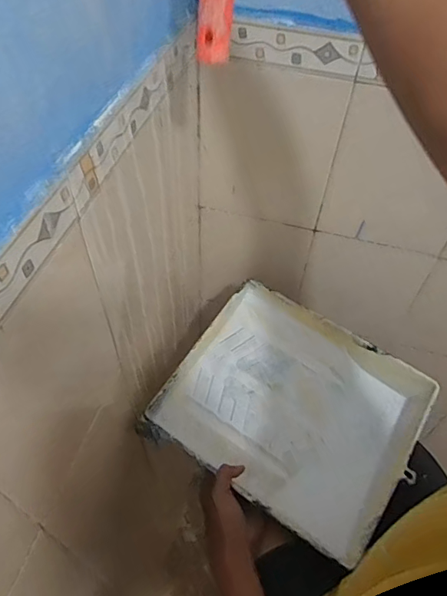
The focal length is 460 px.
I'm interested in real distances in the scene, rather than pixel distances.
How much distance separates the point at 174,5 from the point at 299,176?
29.3cm

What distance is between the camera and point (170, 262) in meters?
0.698

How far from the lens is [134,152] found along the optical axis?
46.9 centimetres

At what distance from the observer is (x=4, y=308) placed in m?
0.320

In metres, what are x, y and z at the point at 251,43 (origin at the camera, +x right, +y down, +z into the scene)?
(0.034, -0.310, 0.562)

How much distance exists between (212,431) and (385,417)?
10.66 inches

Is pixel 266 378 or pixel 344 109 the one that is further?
pixel 266 378

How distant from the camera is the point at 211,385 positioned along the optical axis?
0.710 m

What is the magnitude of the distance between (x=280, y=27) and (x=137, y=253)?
316 mm

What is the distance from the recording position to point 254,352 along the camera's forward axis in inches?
29.22

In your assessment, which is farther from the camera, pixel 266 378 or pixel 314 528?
pixel 266 378

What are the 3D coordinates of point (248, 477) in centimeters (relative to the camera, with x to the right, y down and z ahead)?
(3.5, 25.4, 65.2)

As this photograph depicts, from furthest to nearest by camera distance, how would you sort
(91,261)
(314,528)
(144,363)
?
(144,363) → (314,528) → (91,261)

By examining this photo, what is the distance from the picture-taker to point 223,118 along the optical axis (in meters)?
0.645

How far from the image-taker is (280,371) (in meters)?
0.733

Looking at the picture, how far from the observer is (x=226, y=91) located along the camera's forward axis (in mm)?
612

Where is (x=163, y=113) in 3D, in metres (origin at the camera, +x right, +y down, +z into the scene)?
(-0.069, -0.213, 0.530)

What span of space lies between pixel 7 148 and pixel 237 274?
607 mm

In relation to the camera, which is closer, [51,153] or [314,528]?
[51,153]

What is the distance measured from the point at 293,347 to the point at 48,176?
502mm

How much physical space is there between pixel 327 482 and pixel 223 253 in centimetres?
42.3

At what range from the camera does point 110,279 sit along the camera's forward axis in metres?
0.488

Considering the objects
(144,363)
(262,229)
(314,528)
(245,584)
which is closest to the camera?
(245,584)
